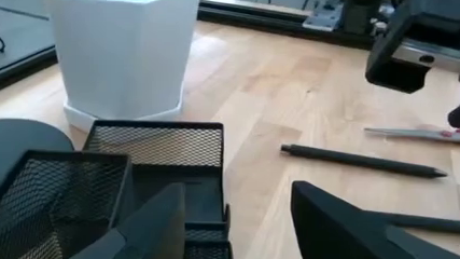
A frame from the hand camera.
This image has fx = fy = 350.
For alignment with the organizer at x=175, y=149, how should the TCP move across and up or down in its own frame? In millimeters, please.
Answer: Left 34 millimeters; down 58 millimeters.
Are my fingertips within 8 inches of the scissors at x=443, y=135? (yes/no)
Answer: No.
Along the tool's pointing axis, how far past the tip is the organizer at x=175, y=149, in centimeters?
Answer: 17.2 centimeters.
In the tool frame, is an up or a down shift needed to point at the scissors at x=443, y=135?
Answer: Down.
